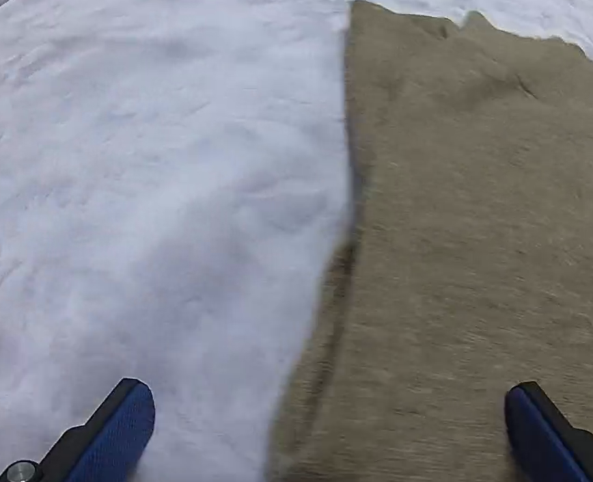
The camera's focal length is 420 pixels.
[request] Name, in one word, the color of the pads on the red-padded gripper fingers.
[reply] Blue
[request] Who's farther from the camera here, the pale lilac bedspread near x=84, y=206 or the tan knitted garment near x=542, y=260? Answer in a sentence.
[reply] Out of the pale lilac bedspread near x=84, y=206 and the tan knitted garment near x=542, y=260, the one further from the camera is the pale lilac bedspread.
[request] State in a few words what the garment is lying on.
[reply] A pale, soft-looking cloth surface.
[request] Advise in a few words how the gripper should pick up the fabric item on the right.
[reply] Pinch an edge and lift gently.
